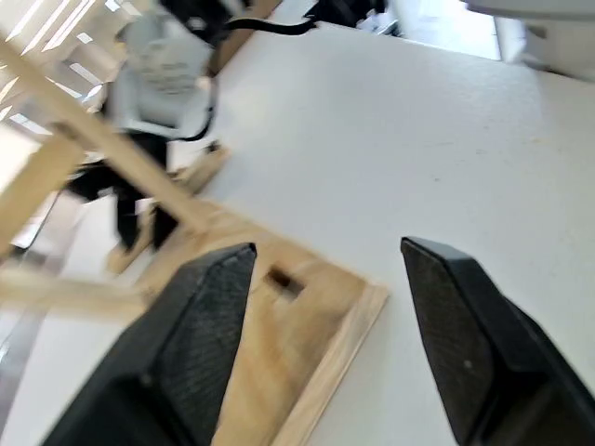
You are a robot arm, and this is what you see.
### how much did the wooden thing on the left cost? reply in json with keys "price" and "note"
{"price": null, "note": "can't tell what it cost from the photo"}

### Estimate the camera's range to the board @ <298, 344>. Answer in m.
0.177

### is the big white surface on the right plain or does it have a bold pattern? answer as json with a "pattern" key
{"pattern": "mostly plain, with a few faint small marks"}

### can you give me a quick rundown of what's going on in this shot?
two dark gripper fingers reach in from the bottom over a white surface, with a light wooden structure that has a slot cut in its base on the left. behind it, blurry, there's some white and black equipment with a black cable, and something white in the top right corner.

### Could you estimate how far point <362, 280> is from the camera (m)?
0.178

